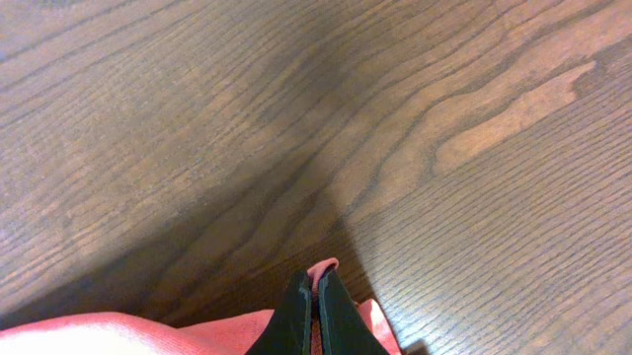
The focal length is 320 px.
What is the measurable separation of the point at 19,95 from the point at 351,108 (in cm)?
25.3

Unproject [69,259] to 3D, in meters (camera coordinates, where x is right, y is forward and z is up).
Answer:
(-0.178, 0.232, -0.061)

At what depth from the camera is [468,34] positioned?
0.213 meters

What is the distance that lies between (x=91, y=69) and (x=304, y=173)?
18.1 centimetres

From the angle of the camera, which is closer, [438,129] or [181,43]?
[438,129]

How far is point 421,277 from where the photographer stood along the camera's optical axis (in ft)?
0.677

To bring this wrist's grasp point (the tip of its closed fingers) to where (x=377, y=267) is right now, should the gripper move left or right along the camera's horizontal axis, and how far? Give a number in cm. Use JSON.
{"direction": "right", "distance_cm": 4.3}

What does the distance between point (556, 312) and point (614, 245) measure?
0.179 ft

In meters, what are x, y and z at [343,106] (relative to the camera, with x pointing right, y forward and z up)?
(0.020, 0.218, 0.048)

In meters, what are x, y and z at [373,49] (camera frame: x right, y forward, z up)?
(0.041, 0.218, 0.086)

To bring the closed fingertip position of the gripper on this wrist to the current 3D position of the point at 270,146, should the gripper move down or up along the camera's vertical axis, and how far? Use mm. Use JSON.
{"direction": "up", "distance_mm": 55}

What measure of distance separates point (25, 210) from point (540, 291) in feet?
1.190

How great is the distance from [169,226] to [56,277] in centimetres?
9.4

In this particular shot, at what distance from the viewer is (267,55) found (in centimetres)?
22.5

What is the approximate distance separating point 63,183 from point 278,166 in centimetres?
16.3

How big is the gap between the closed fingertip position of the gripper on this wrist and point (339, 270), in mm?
122

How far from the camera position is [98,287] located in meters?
0.228

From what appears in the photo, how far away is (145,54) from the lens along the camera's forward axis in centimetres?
23.5

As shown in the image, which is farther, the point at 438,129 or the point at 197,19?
the point at 197,19

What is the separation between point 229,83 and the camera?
0.745ft

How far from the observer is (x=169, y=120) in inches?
9.06

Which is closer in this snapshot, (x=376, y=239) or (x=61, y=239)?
(x=376, y=239)

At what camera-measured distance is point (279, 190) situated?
219 millimetres

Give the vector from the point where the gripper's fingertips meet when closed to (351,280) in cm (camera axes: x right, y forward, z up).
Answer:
(2.5, 11.6, -3.4)

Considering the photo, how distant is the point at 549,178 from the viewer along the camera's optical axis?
20.2 centimetres
